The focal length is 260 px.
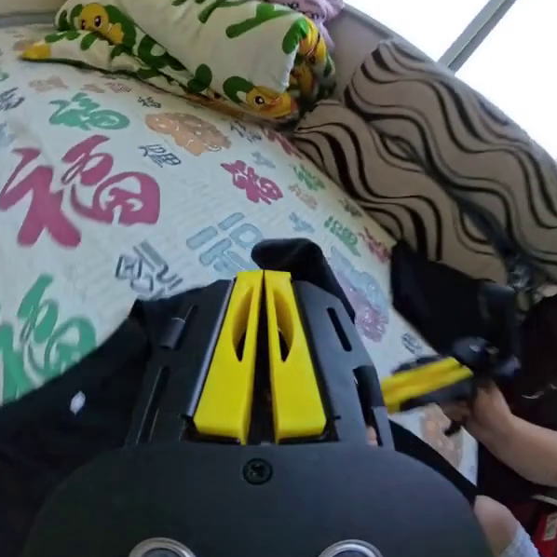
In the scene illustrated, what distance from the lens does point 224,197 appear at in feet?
1.323

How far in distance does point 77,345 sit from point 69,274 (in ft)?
0.236

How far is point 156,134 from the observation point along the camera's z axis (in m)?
0.406

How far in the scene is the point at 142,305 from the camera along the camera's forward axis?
0.216 m

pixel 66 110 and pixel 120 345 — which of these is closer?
pixel 120 345

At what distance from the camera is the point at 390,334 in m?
0.442

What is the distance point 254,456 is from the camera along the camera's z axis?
0.050m

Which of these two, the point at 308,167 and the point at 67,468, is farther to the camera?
the point at 308,167

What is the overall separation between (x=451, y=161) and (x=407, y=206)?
197mm

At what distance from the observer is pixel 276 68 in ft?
1.627

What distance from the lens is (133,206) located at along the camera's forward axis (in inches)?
11.39

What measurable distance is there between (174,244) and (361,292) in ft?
1.088

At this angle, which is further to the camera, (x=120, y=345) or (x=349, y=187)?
(x=349, y=187)

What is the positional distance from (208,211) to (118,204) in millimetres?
127

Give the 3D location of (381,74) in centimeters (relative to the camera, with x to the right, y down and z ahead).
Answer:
(32.9, -62.2, 62.8)

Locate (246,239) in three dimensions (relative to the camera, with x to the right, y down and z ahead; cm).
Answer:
(-4.6, -5.5, 37.2)

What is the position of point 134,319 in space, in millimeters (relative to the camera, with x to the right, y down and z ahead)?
(-126, 37, 208)

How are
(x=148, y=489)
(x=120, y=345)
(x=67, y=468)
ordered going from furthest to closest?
(x=120, y=345) → (x=67, y=468) → (x=148, y=489)

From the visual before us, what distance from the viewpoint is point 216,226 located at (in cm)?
35.2

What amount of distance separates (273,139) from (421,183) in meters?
0.463

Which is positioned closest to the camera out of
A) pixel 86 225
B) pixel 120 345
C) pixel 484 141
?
pixel 120 345

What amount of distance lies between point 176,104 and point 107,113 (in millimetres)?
215

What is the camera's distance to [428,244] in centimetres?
71.4
